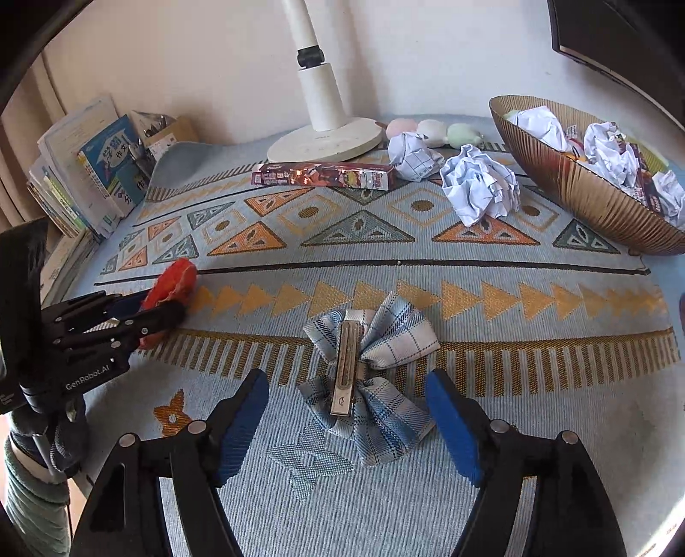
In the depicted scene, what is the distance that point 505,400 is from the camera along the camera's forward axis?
109 millimetres

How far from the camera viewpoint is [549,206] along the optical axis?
0.581 feet

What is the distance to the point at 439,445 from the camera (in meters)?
0.11

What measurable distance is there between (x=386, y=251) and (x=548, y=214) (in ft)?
0.51

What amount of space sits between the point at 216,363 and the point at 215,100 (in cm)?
46.7

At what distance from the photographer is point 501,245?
0.536 feet

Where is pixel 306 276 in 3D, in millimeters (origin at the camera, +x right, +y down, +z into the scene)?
(-27, -19, 182)

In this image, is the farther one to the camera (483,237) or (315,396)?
(483,237)

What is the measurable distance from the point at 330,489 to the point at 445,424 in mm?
66

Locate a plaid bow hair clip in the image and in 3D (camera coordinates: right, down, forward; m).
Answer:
(346, 371), at (0.001, 0.033, 0.125)

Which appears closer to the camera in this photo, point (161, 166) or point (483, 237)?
point (483, 237)

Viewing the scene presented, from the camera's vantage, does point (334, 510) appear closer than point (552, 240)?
Yes

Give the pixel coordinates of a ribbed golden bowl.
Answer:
[569, 188]

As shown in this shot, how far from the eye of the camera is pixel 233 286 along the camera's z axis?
0.19 metres

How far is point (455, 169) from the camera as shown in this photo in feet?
0.51

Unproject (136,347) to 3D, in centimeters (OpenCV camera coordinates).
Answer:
(-13.8, 2.9, 13.2)

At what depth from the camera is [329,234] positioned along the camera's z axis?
20.2cm

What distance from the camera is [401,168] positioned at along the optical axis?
21.0cm

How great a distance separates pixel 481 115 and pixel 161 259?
1.633ft
